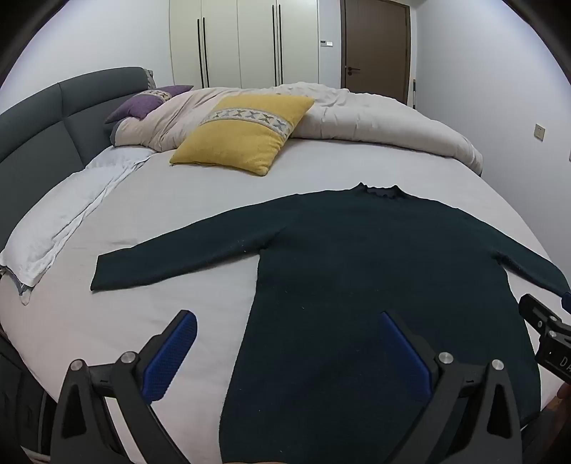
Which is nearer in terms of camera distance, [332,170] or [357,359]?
[357,359]

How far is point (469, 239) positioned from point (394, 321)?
0.41 m

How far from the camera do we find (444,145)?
67.5 cm

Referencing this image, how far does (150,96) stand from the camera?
2.501 feet

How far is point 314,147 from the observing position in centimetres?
72.7

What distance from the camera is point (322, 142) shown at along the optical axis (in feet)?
2.53

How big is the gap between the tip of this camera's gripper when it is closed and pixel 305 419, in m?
0.14

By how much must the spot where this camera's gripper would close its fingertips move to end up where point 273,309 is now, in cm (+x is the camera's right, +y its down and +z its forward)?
(-1.4, 4.4, 14.3)

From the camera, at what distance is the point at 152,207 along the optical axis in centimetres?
49.8

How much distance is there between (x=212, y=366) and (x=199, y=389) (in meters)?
0.03

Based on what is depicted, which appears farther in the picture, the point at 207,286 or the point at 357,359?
the point at 207,286

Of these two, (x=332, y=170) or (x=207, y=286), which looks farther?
(x=332, y=170)

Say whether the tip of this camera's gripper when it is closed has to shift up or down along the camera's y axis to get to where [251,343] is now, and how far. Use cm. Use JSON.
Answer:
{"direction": "down", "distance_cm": 7.8}

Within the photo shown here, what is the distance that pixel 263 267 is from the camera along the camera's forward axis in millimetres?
323

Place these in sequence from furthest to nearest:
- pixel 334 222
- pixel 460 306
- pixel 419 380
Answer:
1. pixel 334 222
2. pixel 460 306
3. pixel 419 380

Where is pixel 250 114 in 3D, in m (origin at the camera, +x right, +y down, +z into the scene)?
(-0.111, -0.429, 0.613)

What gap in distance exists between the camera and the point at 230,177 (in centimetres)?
58.5

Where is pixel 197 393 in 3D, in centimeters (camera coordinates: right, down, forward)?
(-10.0, 16.7, 19.8)

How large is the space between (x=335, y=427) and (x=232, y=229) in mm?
349

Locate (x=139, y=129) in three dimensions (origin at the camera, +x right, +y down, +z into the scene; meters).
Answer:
(-0.687, -0.561, 0.760)

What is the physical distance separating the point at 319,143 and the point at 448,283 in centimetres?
67.4

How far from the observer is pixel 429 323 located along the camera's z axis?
9.24 inches

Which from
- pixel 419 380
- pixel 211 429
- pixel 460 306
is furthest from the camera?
pixel 460 306

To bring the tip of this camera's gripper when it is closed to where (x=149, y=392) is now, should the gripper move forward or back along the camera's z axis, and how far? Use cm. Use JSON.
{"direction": "back", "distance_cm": 7.4}

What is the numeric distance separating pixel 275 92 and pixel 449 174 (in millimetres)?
822

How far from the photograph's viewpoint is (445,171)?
1.983 ft

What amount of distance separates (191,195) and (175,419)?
50.2 centimetres
